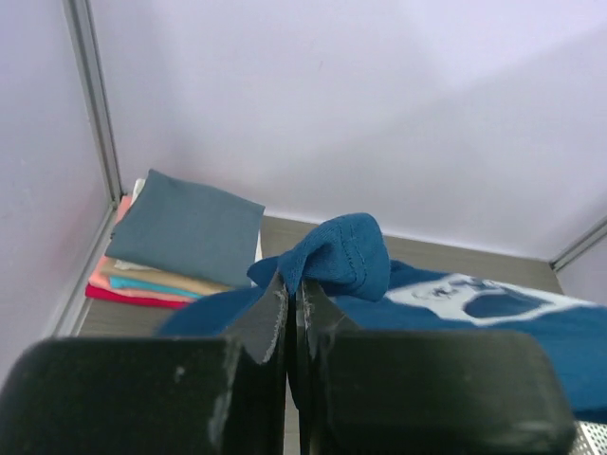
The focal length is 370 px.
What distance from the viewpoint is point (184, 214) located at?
0.690 metres

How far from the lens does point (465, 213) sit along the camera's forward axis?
921 millimetres

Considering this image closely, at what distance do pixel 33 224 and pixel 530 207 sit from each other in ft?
3.368

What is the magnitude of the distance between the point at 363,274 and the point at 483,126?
710 mm

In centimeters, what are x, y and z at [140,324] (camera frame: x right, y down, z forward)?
(-29.6, 17.2, 67.0)

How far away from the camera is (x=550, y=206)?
896 millimetres

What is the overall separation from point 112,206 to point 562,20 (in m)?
0.953

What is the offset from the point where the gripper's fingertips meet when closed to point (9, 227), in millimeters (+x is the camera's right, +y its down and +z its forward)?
(-410, -21, 368)

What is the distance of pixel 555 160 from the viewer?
795mm

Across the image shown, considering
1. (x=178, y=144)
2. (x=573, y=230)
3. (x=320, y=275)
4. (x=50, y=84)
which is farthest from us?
(x=573, y=230)

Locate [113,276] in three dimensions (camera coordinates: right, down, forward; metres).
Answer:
(-0.351, 0.086, 0.679)

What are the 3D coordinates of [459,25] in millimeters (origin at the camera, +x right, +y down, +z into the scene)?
(253, -333, 600)

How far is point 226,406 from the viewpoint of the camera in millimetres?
31

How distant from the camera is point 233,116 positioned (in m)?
0.733

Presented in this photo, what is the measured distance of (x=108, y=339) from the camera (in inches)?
1.33

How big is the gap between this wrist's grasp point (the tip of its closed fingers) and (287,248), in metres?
0.716

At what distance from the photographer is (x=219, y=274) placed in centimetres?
64.9

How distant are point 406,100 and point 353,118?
105mm

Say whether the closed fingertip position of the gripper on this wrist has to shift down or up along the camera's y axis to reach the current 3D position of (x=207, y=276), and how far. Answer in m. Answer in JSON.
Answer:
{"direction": "down", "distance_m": 0.062}

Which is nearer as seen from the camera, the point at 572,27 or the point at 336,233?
the point at 336,233

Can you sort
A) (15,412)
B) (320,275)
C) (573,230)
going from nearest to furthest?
(15,412) < (320,275) < (573,230)

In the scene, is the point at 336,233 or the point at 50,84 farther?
the point at 50,84

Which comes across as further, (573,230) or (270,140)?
(573,230)

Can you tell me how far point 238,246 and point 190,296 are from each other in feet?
0.420

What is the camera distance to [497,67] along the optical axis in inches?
25.64

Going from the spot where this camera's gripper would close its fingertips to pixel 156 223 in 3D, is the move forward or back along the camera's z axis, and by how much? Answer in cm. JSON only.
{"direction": "forward", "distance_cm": 51.4}
